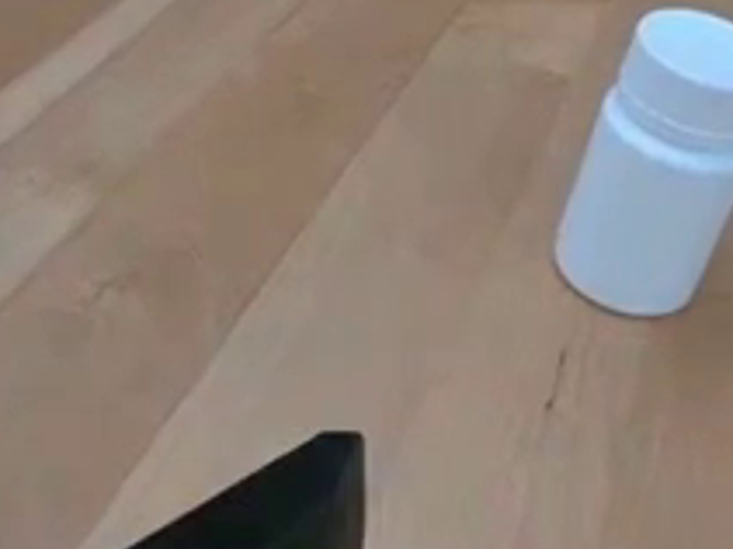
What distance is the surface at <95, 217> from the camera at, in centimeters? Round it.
~29 centimeters
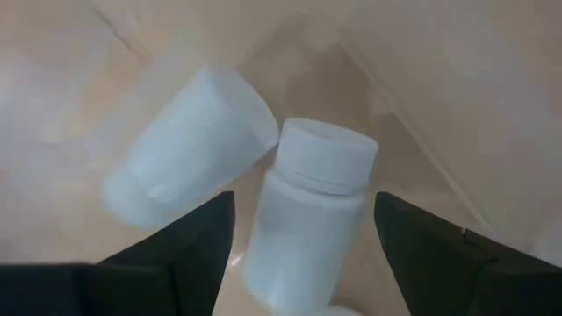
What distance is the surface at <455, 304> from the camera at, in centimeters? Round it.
~7 centimeters
